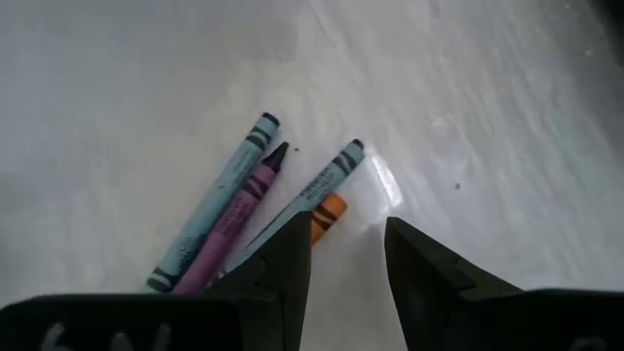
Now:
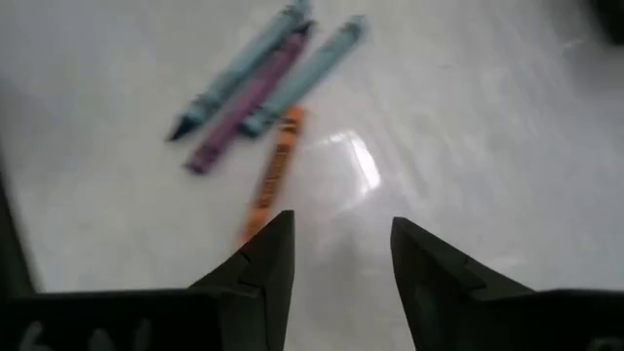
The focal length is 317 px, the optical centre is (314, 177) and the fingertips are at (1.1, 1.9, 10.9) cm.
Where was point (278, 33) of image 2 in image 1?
[242, 169]
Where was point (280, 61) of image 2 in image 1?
[244, 206]
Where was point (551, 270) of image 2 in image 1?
out of view
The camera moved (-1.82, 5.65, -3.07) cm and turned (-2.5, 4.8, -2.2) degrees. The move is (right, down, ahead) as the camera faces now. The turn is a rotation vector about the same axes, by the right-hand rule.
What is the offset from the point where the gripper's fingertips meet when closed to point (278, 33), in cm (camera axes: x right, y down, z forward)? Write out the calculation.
Same point in image 1: (242, 169)
Lens distortion: small
With the camera's turn undone = (242, 169) rotated by (2.5, -4.8, 2.2) degrees = (214, 151)
Parallax in y = 151 - 33 = 118 px
Pixels from centre = 151 - 177 = -26 px
Depth = (focal length * move down - pixels from centre * move ahead) / parallax = (317 * 5.65 - (-26) * (-3.07)) / 118 = (1791.05 - 79.82) / 118 = 1711.23 / 118 = 14.5 cm
Right of the camera = (x - centre x) * depth / focal length = (278 - 314) * 14.5 / 317 = -1.6 cm
Down from the camera = (y - centre y) * depth / focal length = (33 - 177) * 14.5 / 317 = -6.6 cm
From the fingertips = (right, down, depth) - fingertips = (-1.6, -6.6, 14.5) - (1.1, 1.9, 10.9) = (-2.7, -8.5, 3.6) cm
Would closing now pinch that exact spot? no
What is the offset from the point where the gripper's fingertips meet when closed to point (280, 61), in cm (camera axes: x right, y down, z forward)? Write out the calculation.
Same point in image 1: (244, 206)
Lens distortion: small
With the camera's turn undone = (244, 206) rotated by (2.5, -4.8, 2.2) degrees = (215, 189)
Parallax in y = 189 - 61 = 128 px
Pixels from centre = 189 - 177 = 12 px
Depth = (focal length * move down - pixels from centre * move ahead) / parallax = (317 * 5.65 - 12 * (-3.07)) / 128 = (1791.05 - (-36.84)) / 128 = 1827.89 / 128 = 14.3 cm
Right of the camera = (x - centre x) * depth / focal length = (280 - 314) * 14.3 / 317 = -1.5 cm
Down from the camera = (y - centre y) * depth / focal length = (61 - 177) * 14.3 / 317 = -5.2 cm
From the fingertips = (right, down, depth) - fingertips = (-1.5, -5.2, 14.3) - (1.1, 1.9, 10.9) = (-2.6, -7.1, 3.4) cm
Would closing now pinch that exact spot? no
